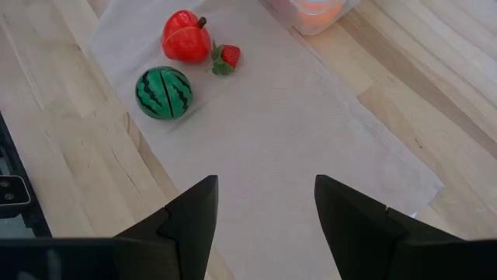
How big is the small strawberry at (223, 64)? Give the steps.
Actual size: about 3.6 cm
Opposite edges: (221, 75), (227, 45)
Size in pixels = sqrt((227 - 221)^2 + (75 - 45)^2) = 31 px
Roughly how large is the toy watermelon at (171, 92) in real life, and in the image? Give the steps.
Actual size: about 5.9 cm
Opposite edges: (136, 92), (191, 92)
Size in pixels = 191 - 136 = 55 px
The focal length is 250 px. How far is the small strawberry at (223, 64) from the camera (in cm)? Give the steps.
Distance = focal length * actual size / size in pixels = 250 * 3.6 / 31 = 29.0 cm
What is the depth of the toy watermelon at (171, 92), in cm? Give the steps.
Distance = focal length * actual size / size in pixels = 250 * 5.9 / 55 = 26.8 cm
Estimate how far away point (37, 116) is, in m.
0.36
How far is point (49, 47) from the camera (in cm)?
38.2
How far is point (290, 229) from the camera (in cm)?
27.3
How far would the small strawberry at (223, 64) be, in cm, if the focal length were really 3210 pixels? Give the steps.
Distance = focal length * actual size / size in pixels = 3210 * 3.6 / 31 = 372.8 cm
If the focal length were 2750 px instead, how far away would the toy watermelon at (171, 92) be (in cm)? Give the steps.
Distance = focal length * actual size / size in pixels = 2750 * 5.9 / 55 = 295.0 cm
